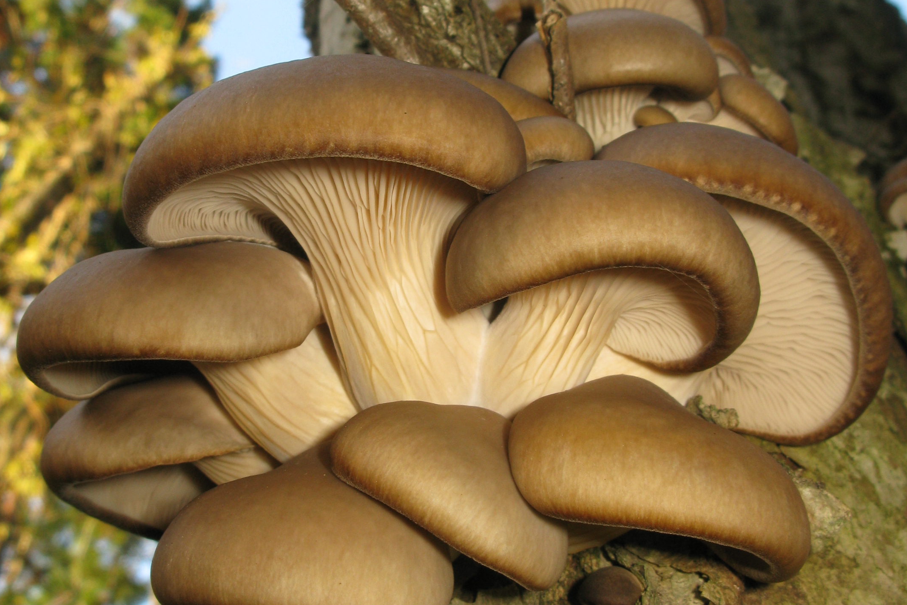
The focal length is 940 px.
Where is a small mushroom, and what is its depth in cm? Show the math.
Pixel: (797, 286)
Edge pixels: (714, 127), (838, 430)
Span in pixels = sqrt((838 - 714)^2 + (430 - 127)^2) = 327 px
Physical span: about 8.4 cm
Depth = focal length * physical span / span in pixels = 940 * 8.4 / 327 = 24.1 cm
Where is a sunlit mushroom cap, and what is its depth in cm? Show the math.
Pixel: (315, 132)
Edge pixels: (132, 165), (498, 107)
Span in pixels = sqrt((498 - 132)^2 + (165 - 107)^2) = 371 px
Physical span: about 7.6 cm
Depth = focal length * physical span / span in pixels = 940 * 7.6 / 371 = 19.3 cm
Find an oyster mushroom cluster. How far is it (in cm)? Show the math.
Pixel: (442, 347)
Edge pixels: (60, 492), (837, 194)
Span in pixels = sqrt((837 - 60)^2 + (492 - 194)^2) = 832 px
Physical span: about 19.5 cm
Depth = focal length * physical span / span in pixels = 940 * 19.5 / 832 = 22.0 cm
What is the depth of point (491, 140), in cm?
19.4
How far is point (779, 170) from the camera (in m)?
0.211
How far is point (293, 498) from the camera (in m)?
0.211
